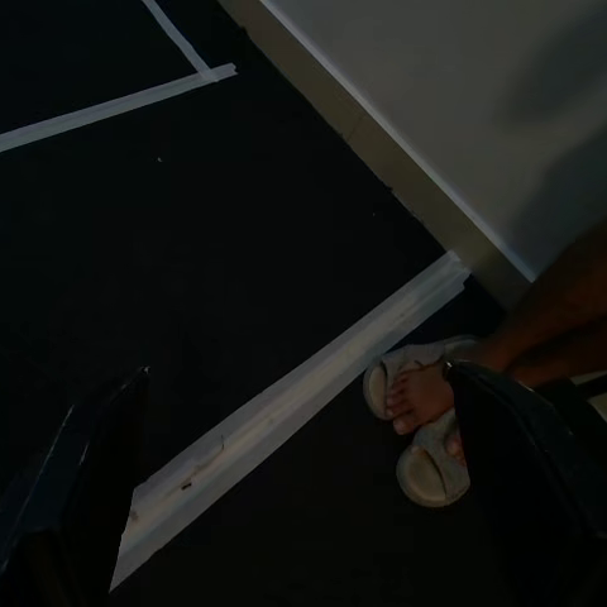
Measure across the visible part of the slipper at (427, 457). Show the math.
True span ≈ 12.6 cm
Edge pixels: (421, 427), (439, 506)
Span in the image = √((439 - 421)² + (506 - 427)²) = 81 px
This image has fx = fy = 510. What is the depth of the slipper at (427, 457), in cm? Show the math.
Distance = focal length × true span / span in the image = 510 × 12.6 / 81 = 79.3 cm
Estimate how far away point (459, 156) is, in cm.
100.2
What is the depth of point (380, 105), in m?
1.086
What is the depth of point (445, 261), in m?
1.103
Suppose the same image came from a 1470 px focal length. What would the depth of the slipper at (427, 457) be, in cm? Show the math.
Distance = focal length × true span / span in the image = 1470 × 12.6 / 81 = 228.7 cm
